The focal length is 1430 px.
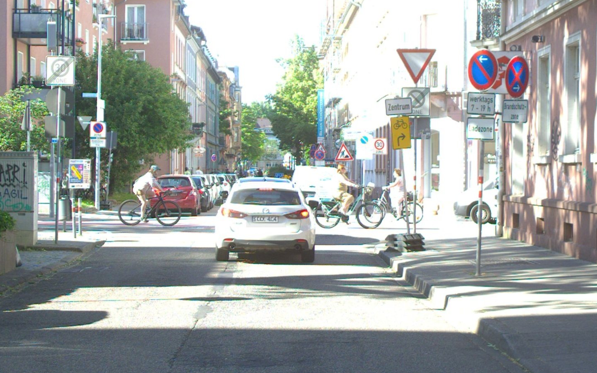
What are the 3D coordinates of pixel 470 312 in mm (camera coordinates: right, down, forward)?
(1954, 1431, 16265)

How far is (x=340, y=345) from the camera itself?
13436mm

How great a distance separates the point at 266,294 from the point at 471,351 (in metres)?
6.44

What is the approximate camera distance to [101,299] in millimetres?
18286

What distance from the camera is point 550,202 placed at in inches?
1034

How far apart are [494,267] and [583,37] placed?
4540 mm

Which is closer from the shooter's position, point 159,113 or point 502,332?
point 502,332

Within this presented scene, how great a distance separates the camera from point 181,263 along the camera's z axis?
25.4 meters

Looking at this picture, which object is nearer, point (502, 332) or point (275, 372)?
point (275, 372)

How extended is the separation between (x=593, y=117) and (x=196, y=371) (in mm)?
13042

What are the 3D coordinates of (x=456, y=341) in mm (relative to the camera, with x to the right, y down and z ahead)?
(1538, 1495, 13881)

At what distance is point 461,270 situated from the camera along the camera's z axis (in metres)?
21.5

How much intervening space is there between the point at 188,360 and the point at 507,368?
270cm

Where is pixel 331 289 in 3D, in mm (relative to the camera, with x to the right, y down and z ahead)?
(463, 1449, 20211)

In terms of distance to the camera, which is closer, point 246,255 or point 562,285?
point 562,285

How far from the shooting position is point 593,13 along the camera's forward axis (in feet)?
76.0

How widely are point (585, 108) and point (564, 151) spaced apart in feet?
4.99

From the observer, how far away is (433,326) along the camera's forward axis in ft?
50.1

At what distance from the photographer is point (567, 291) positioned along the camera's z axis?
17.4 meters

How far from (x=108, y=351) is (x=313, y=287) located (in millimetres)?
7953

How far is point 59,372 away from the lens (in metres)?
11.4

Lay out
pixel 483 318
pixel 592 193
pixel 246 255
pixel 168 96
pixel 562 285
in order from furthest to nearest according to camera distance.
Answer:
pixel 168 96
pixel 246 255
pixel 592 193
pixel 562 285
pixel 483 318

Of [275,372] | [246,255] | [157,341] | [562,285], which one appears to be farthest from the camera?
[246,255]
